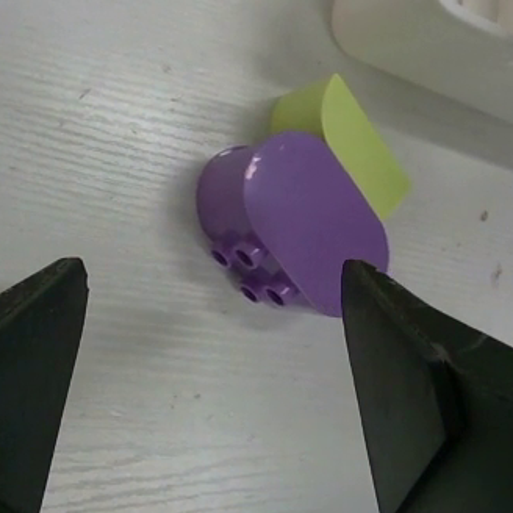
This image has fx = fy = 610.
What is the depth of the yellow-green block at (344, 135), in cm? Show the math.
Actual span ≈ 5.0 cm
Opposite edges: (291, 92), (408, 186)
Span in the image = √((408 − 291)² + (186 − 92)²) = 150 px
Depth = focal length × actual span / span in the image = 610 × 5.0 / 150 = 20.3 cm
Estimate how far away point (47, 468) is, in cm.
12.0
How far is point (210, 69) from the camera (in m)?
0.207
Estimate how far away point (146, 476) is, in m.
0.186
